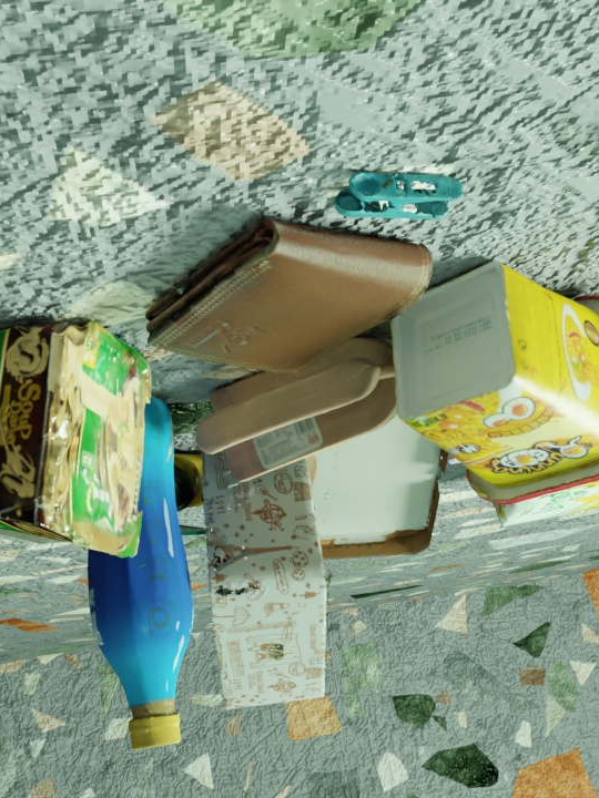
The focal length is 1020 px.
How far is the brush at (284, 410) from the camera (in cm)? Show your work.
Opposite edges: (199, 447), (394, 371)
Real span across the line of sight ≈ 13.1 cm
Span in pixels = sqrt((394 - 199)^2 + (447 - 371)^2) = 209 px
Depth = focal length * real span / span in pixels = 1020 * 13.1 / 209 = 63.9 cm
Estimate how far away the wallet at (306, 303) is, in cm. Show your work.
Opposite edges: (150, 343), (431, 256)
Real span across the line of sight ≈ 14.7 cm
Span in pixels = sqrt((431 - 150)^2 + (343 - 256)^2) = 294 px
Depth = focal length * real span / span in pixels = 1020 * 14.7 / 294 = 51.0 cm
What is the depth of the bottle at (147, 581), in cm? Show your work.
Opposite edges: (144, 436), (178, 731)
Real span across the line of sight ≈ 18.8 cm
Span in pixels = sqrt((178 - 144)^2 + (731 - 436)^2) = 297 px
Depth = focal length * real span / span in pixels = 1020 * 18.8 / 297 = 64.6 cm
